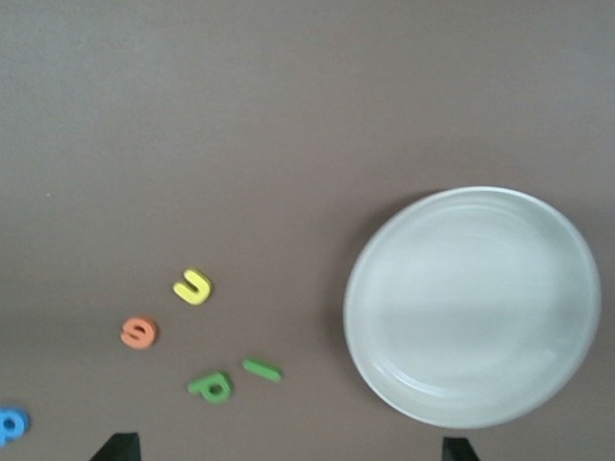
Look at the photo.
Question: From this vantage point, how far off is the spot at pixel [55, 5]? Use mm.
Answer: 379 mm

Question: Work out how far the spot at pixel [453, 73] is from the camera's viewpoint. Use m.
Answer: 0.38 m

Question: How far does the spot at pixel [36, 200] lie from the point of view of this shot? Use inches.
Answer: 16 in

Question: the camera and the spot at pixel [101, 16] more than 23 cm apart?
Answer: yes

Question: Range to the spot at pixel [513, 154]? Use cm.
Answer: 39 cm

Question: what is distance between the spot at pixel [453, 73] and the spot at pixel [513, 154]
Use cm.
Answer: 8 cm

